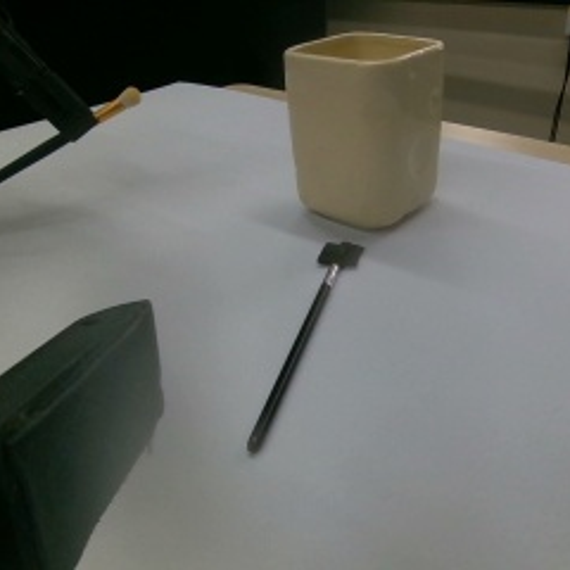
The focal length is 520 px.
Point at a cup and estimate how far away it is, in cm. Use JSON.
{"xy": [366, 127], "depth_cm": 30.3}
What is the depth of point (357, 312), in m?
0.280
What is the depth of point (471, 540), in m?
0.175
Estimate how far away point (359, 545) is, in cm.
17.5
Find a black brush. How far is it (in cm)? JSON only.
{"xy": [300, 345], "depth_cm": 25.5}
